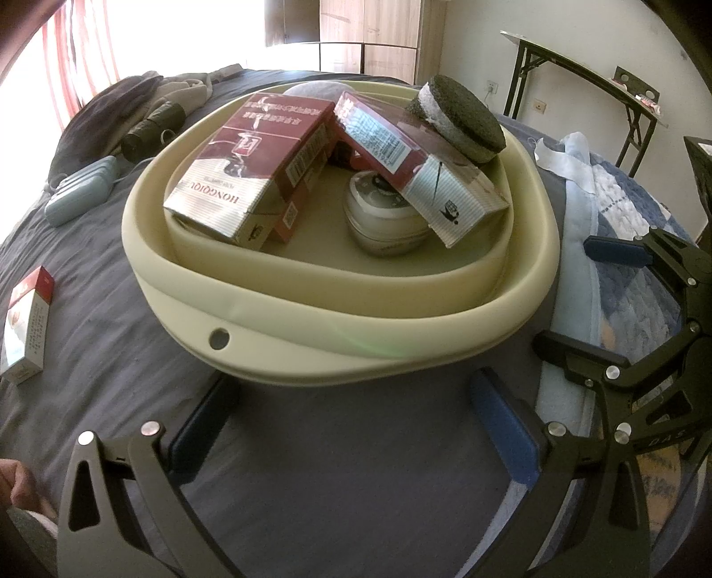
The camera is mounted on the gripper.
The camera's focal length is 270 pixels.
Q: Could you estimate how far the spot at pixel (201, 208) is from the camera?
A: Its depth is about 0.091 m.
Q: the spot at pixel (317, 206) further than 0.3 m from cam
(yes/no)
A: no
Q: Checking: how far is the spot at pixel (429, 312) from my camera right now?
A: Looks like 0.095 m.
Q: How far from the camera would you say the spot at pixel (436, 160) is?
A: Depth: 0.095 m.
